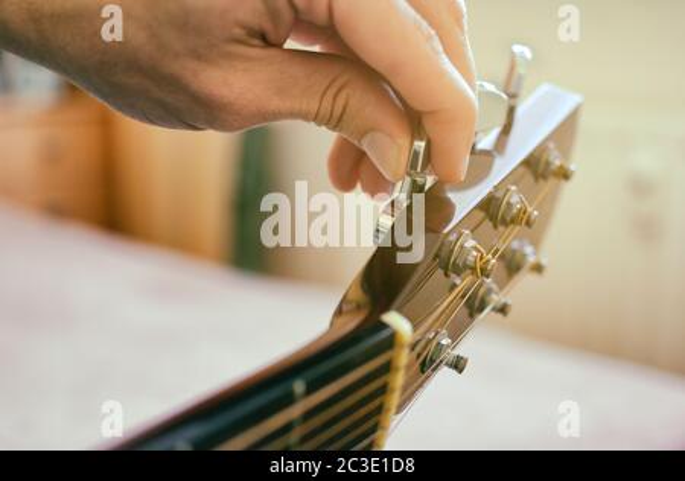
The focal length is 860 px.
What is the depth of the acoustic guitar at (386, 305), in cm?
54.5
